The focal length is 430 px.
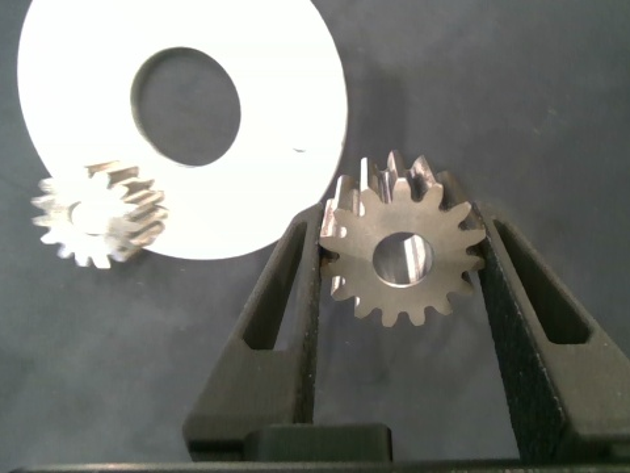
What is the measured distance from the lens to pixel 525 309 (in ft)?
0.256

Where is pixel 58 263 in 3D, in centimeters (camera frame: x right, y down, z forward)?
(-12.7, 1.3, 22.6)

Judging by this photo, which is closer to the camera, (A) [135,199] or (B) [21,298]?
(A) [135,199]

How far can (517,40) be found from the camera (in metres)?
0.173

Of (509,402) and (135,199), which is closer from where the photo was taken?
(509,402)

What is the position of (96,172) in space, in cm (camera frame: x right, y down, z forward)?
(-8.8, -2.6, 18.2)

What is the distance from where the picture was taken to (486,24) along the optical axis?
0.173 metres

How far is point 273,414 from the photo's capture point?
6.6cm

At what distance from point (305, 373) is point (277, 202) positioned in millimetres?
131

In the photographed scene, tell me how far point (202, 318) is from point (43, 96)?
0.122 m

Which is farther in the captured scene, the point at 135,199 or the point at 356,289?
the point at 135,199

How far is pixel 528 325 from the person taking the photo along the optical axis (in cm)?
7.5

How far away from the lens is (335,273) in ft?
0.348

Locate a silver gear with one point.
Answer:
[403, 256]

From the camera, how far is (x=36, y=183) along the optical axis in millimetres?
214

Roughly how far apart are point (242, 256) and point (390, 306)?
120 mm

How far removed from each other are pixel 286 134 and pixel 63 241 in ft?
0.332

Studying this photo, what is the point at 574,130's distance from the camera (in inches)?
7.12
